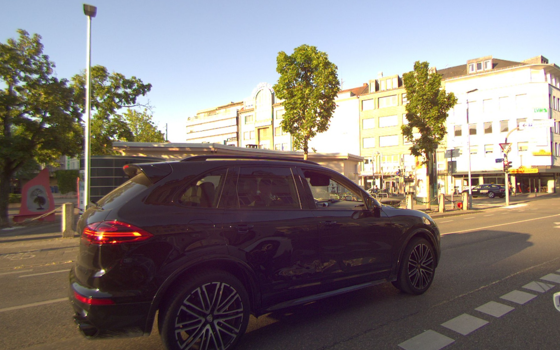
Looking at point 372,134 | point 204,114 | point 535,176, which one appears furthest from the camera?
point 204,114

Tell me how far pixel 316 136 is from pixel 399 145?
1485cm

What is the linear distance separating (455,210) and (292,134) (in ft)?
35.0

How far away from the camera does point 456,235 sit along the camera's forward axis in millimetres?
8084

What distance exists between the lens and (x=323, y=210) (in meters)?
3.24

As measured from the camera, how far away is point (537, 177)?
4959 cm

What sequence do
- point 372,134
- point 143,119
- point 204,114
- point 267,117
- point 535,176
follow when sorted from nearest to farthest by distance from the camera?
point 143,119
point 535,176
point 372,134
point 267,117
point 204,114

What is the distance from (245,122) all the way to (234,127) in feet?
10.7

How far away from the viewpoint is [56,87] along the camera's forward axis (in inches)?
492

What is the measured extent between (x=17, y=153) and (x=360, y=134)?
46.8m

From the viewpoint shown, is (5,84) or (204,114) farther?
(204,114)

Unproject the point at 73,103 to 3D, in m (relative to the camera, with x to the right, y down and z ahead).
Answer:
(-8.93, -2.98, 12.87)

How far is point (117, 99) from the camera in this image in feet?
74.7

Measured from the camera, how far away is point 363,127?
5112 cm

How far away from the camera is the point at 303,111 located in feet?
40.8

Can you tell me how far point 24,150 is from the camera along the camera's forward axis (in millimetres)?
12145

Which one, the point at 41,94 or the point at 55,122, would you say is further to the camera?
the point at 55,122

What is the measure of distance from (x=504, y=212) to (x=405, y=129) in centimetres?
670

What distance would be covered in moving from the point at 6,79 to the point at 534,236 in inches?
785

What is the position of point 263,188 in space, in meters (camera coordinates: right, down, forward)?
(-0.16, 0.13, 2.95)

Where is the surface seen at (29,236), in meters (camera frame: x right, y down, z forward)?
(-7.67, 1.82, 9.10)

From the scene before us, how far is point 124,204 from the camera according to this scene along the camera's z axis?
7.33ft

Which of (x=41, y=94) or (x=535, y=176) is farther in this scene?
(x=535, y=176)
